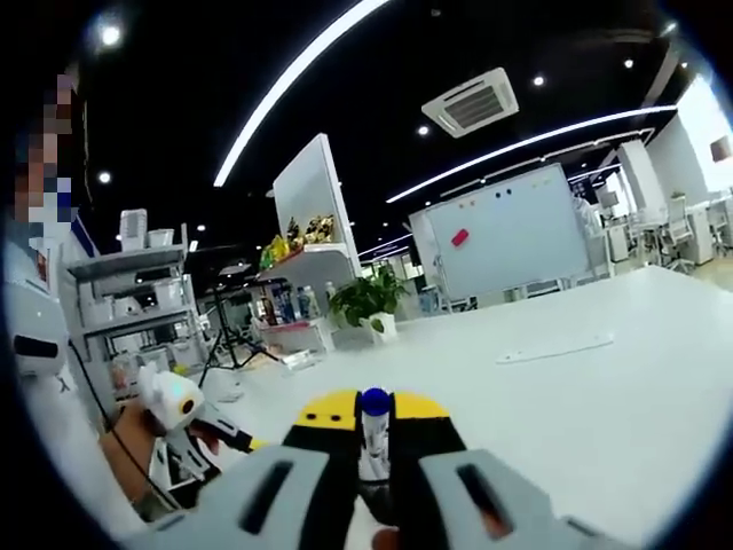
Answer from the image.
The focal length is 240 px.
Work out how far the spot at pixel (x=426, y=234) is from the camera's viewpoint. approximately 539.4 centimeters
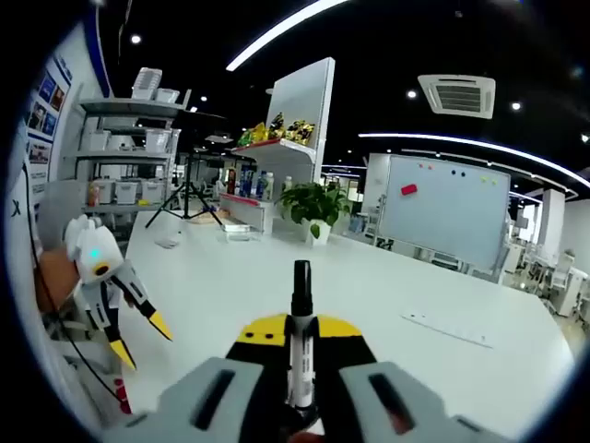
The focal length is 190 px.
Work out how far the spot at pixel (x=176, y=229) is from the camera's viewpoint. approximately 85.4 centimeters
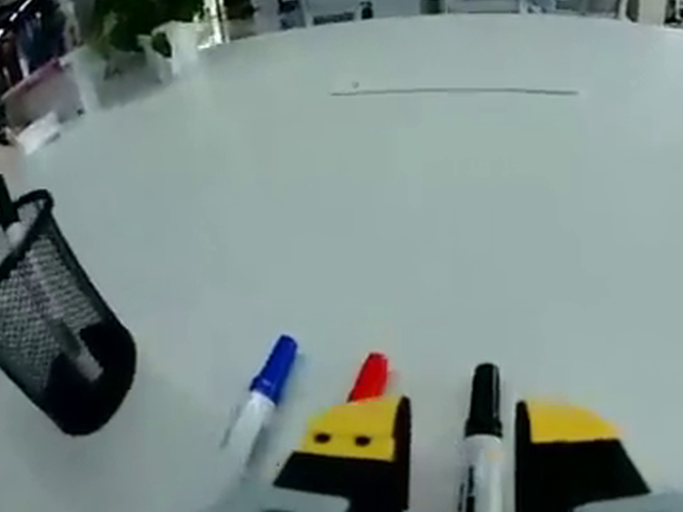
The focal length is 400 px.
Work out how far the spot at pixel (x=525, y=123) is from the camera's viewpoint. approximately 31.3 centimeters
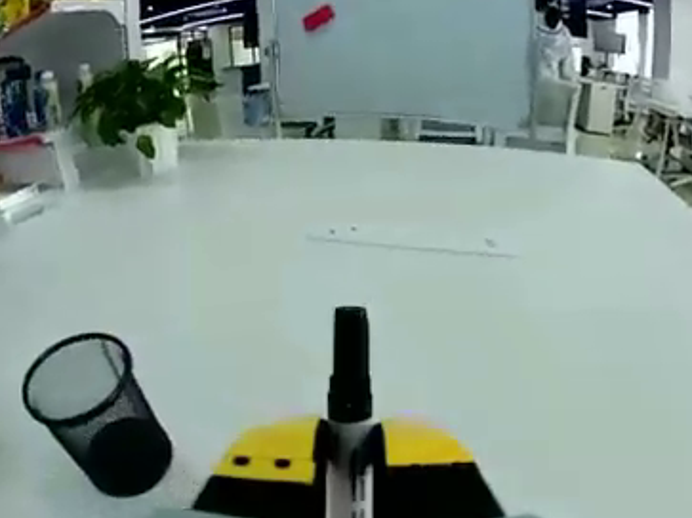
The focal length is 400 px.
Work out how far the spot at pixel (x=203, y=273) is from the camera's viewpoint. approximately 50.7 centimeters
